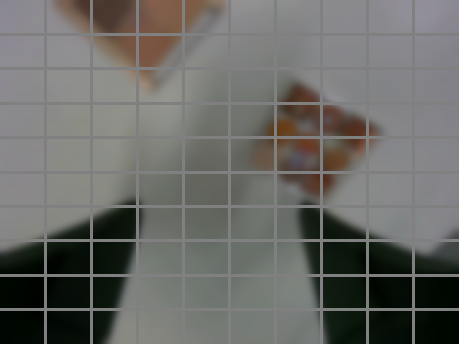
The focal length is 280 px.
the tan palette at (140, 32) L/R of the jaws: Left
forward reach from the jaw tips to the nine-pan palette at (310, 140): 5.4 cm
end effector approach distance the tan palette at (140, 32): 8.1 cm
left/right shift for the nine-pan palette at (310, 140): Right 5.9 cm
